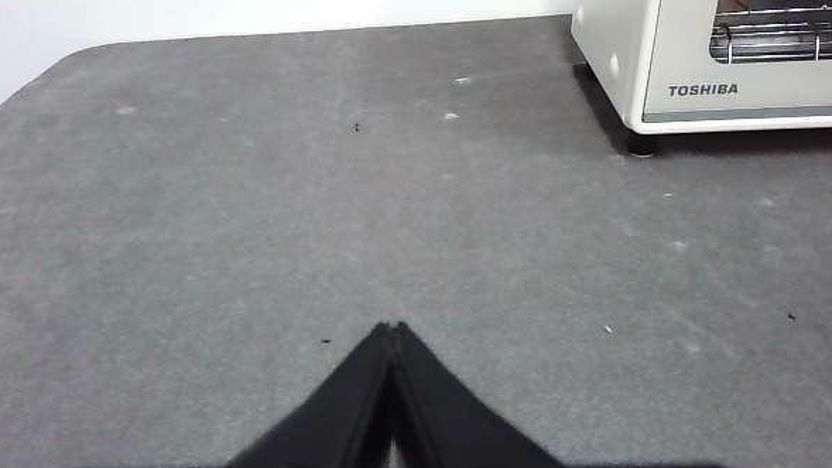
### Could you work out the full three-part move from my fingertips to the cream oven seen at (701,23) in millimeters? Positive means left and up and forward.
[-178, +44, +281]

